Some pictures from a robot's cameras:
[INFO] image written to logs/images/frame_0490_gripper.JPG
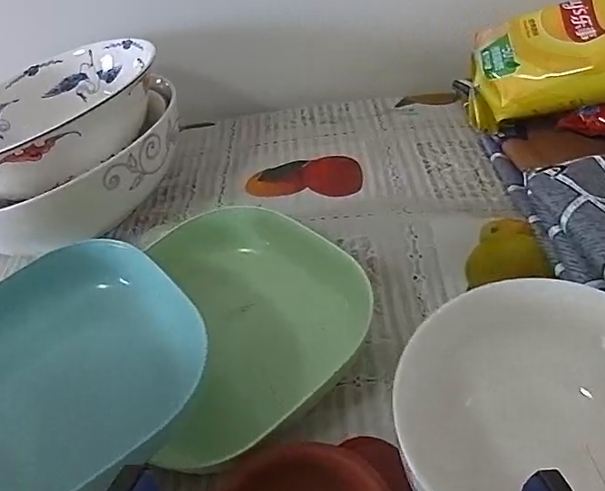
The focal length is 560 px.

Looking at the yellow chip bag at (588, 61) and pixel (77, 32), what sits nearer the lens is the yellow chip bag at (588, 61).
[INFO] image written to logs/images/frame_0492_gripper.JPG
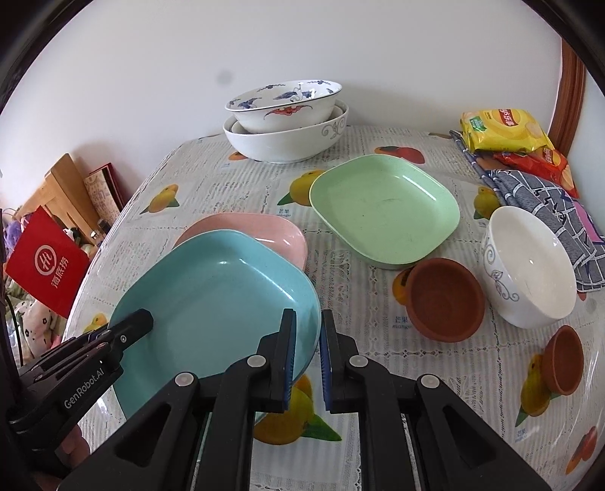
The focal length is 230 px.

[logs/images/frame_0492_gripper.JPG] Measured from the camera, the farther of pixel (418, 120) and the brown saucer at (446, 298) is pixel (418, 120).
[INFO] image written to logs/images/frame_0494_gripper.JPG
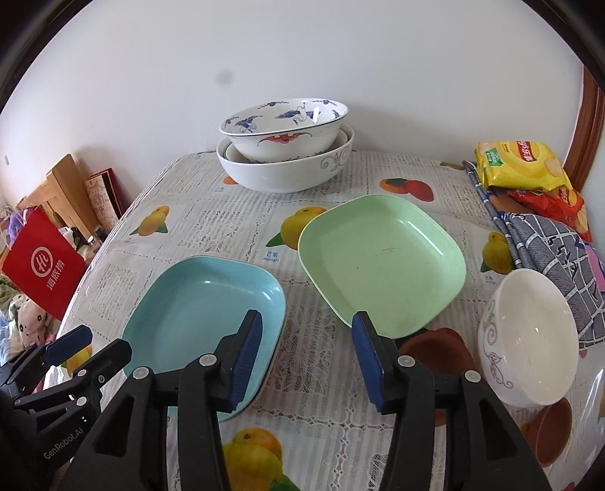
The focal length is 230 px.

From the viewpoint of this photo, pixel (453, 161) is 15 in away.
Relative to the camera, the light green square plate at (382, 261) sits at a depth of 9 in.
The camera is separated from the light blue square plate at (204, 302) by 8 in.
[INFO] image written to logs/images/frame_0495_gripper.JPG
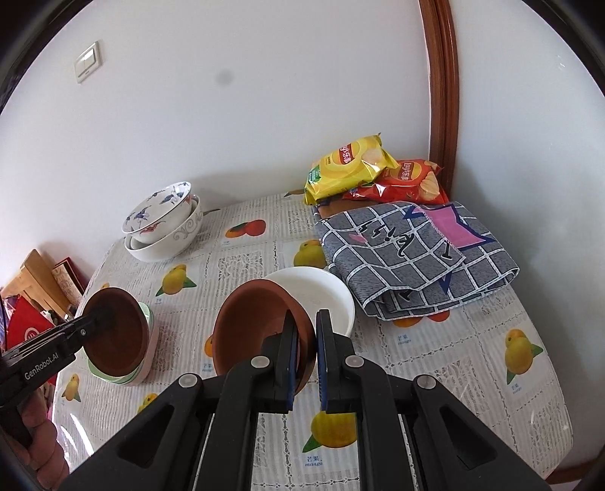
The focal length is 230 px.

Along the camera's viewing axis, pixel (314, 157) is 20 in out.
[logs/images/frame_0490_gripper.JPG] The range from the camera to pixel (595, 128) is 15 in.
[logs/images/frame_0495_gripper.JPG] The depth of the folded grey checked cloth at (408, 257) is 12 in.
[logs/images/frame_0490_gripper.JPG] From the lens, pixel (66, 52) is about 18 in away.
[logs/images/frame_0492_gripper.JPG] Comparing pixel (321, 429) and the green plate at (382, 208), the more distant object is the green plate at (382, 208).
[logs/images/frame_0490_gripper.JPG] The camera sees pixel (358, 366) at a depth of 11 in.
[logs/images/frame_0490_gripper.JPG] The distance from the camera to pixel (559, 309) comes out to 9 in.
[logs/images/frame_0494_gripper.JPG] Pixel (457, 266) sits 7 in from the camera.
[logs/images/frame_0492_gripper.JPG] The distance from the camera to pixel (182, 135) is 18 in.
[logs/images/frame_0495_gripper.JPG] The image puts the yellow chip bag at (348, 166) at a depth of 15 in.
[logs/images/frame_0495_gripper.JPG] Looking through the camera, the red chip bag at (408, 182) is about 15 in away.
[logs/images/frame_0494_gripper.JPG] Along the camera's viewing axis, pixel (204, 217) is 12 in out.
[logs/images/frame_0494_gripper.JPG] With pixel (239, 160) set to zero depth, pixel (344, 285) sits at -3 in.
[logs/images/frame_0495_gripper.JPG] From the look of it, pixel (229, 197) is 21 in from the camera.
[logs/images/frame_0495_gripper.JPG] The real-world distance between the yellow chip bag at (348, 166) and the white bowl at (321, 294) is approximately 10 in.
